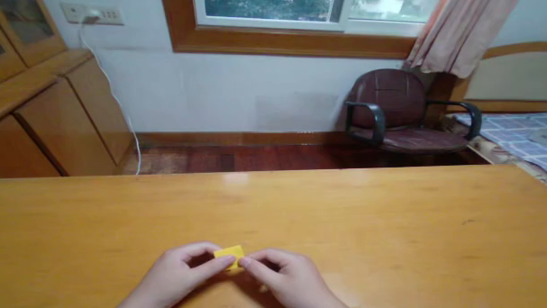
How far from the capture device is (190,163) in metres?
1.79

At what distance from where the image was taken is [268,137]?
198.8cm

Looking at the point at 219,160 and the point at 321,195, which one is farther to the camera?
the point at 219,160

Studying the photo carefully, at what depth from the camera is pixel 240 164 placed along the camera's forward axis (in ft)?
5.92

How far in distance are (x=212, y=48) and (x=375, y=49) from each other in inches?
34.50

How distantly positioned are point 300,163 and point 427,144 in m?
0.74

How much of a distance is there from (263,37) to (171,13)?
43.9cm

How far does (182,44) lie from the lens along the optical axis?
153.8cm

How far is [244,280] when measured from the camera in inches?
14.01

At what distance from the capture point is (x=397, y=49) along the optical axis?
1.68 meters

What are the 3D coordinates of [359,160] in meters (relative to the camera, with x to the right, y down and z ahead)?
(0.589, 0.064, 1.933)

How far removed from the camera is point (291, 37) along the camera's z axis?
1.57 metres

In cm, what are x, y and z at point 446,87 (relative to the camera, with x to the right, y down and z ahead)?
(100.8, -50.2, 174.4)

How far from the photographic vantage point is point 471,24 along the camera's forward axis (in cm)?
147.6

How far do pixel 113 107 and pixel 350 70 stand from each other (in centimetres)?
135.2

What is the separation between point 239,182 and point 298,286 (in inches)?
12.34

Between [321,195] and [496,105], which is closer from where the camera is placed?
[321,195]

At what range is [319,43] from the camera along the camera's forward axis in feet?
5.35

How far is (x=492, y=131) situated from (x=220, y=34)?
5.150 feet

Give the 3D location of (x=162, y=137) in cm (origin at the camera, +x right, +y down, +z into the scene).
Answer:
(-71.3, -12.9, 187.1)
